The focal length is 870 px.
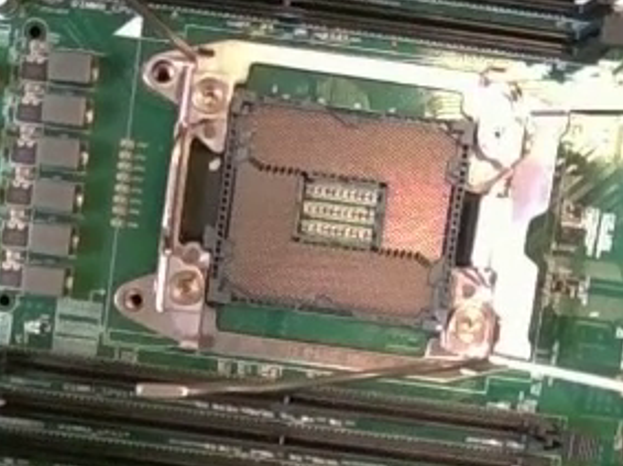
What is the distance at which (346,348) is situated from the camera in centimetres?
21.7

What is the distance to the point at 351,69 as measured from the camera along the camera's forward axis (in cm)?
21.9

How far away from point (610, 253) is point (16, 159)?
150 millimetres

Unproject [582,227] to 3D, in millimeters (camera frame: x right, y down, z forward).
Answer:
(67, -1, 223)

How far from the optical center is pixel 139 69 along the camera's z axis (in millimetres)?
215

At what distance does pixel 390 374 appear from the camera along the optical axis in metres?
0.213

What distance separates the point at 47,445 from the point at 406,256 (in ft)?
0.330

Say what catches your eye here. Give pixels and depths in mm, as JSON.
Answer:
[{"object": "open CPU socket", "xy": [331, 205], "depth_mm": 217}]

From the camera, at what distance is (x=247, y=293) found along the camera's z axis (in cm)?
21.4

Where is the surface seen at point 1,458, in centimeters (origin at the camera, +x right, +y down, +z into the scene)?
(-7.6, 5.5, 20.4)

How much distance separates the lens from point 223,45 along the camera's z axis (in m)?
0.215

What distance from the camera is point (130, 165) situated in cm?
21.4

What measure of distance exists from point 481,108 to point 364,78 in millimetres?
30

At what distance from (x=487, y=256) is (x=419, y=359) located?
0.100 feet

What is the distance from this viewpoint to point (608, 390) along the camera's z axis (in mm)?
223
